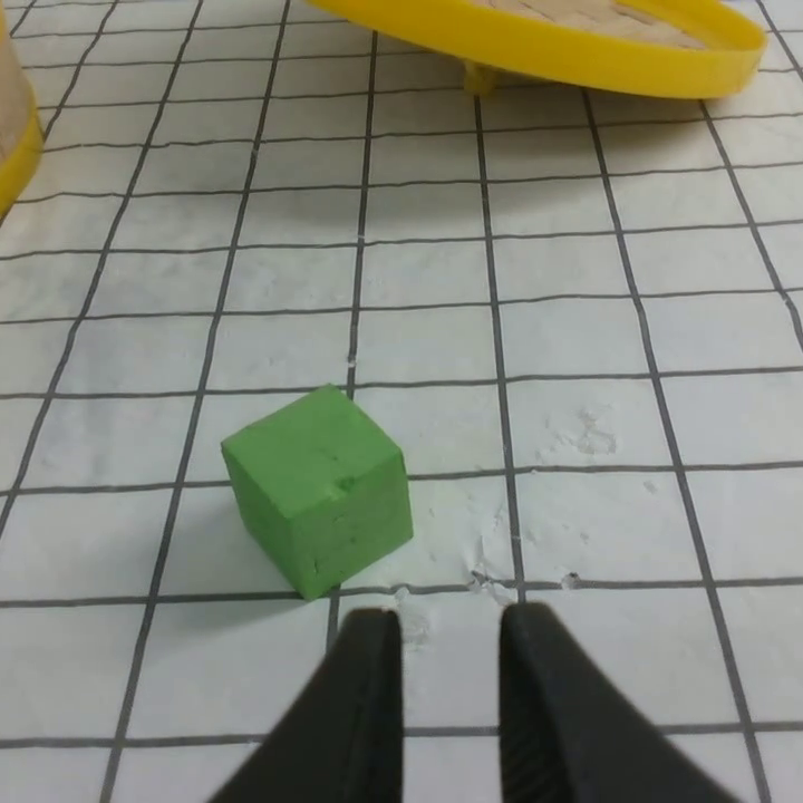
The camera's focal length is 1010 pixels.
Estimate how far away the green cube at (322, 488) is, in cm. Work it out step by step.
True size ≈ 4.7 cm
Endpoints: (275, 413), (370, 563)
Apparent size = √((370 − 275)² + (563 − 413)²) = 178 px
Distance from the camera = focal length × true size ÷ apparent size = 1010 × 4.7 ÷ 178 = 26.7 cm
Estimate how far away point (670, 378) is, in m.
0.321
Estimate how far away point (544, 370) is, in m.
0.327
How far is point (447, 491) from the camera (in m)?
0.292
